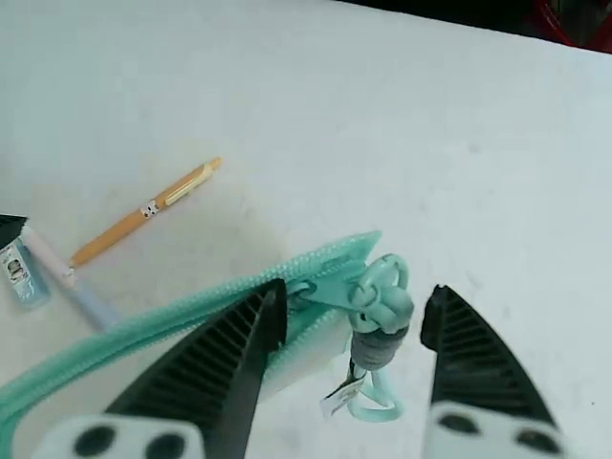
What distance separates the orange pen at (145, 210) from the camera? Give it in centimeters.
Roughly 35.0 cm.
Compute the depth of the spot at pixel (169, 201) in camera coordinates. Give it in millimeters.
Roughly 353 mm.
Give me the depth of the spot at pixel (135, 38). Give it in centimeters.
Roughly 41.4 cm.
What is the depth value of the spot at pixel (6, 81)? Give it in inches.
Roughly 15.7 in.
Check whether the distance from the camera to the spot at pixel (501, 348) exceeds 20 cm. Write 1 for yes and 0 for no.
0
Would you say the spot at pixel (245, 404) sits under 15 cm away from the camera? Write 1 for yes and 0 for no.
1
